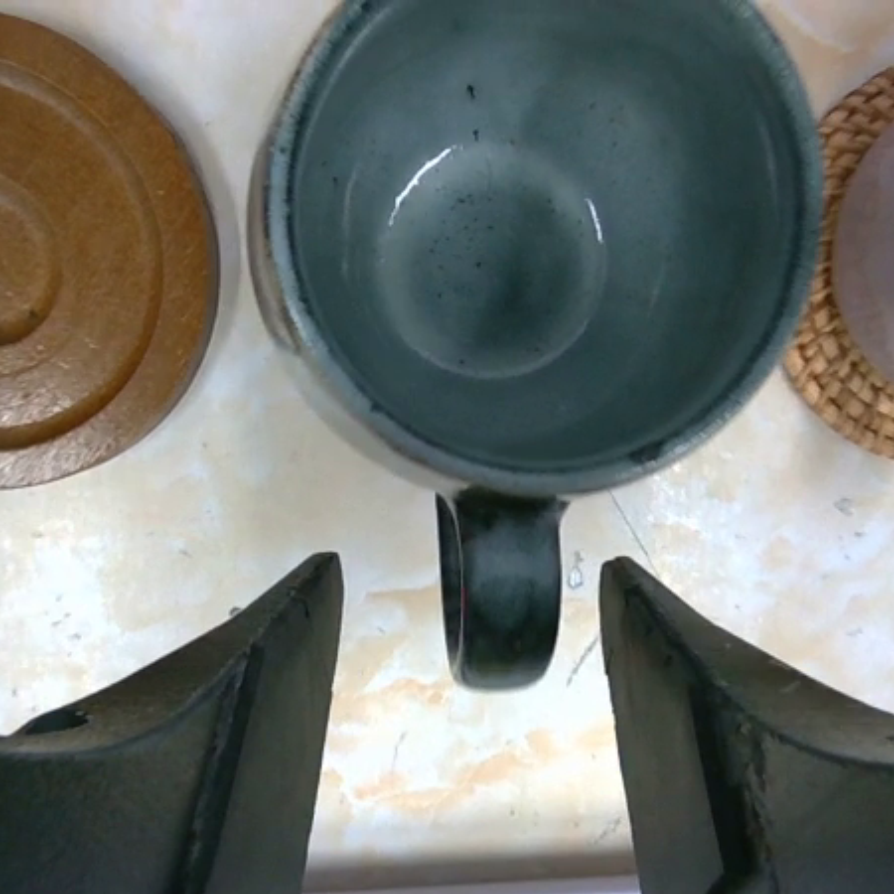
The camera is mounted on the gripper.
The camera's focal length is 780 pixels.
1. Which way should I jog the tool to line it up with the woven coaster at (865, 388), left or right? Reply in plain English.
The woven coaster at (865, 388) lies to the gripper's right.
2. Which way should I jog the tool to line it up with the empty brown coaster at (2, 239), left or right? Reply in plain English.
The empty brown coaster at (2, 239) lies to the gripper's left.
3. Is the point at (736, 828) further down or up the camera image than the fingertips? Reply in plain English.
In the camera image, the point at (736, 828) appears further down.
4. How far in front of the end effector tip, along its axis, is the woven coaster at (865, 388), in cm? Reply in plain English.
The remaining forward travel before the fingers are even with the woven coaster at (865, 388) is 7.1 cm.
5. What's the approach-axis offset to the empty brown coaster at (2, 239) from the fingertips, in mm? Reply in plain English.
Only counting the approach direction, the empty brown coaster at (2, 239) is forward of the fingertip plane by 79 mm.
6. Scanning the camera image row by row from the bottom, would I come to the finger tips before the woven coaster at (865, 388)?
Yes.
